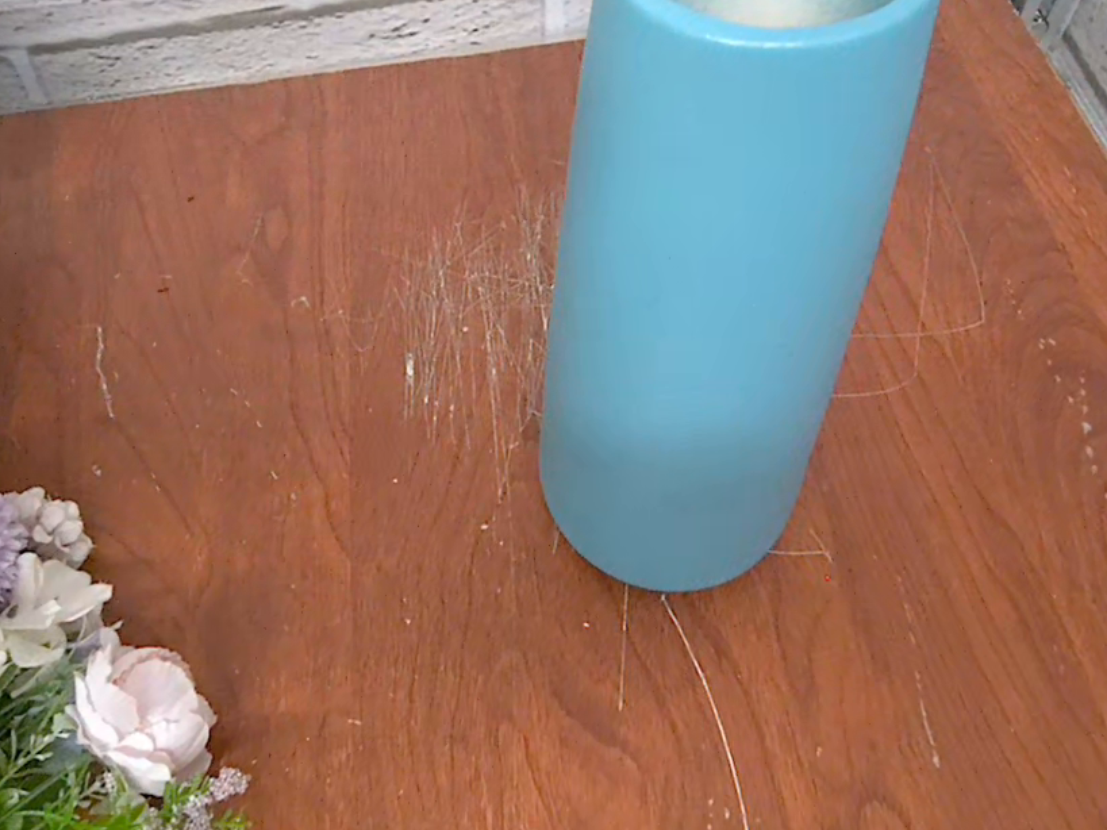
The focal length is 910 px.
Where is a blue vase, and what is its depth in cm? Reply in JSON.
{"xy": [733, 211], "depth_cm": 20.3}
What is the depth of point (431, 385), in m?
0.407
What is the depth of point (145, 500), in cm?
38.8
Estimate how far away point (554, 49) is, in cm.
51.5
